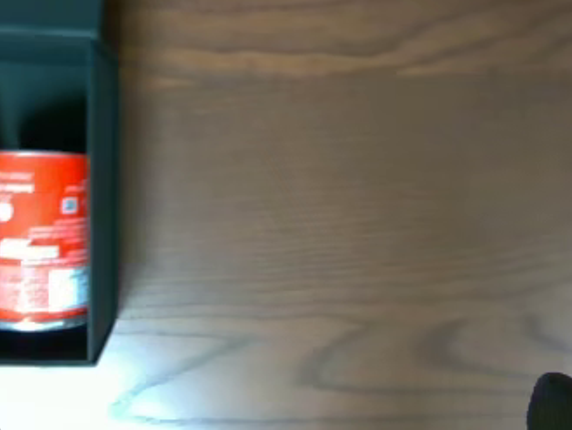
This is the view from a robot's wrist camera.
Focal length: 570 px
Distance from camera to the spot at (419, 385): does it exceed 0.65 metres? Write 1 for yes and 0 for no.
0
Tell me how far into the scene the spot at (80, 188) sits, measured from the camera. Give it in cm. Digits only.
31.8
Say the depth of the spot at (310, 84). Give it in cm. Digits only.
39.1
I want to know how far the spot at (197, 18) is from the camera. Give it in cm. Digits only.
37.4
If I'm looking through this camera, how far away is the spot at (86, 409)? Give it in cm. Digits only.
39.3
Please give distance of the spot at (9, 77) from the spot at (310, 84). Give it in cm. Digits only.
20.0
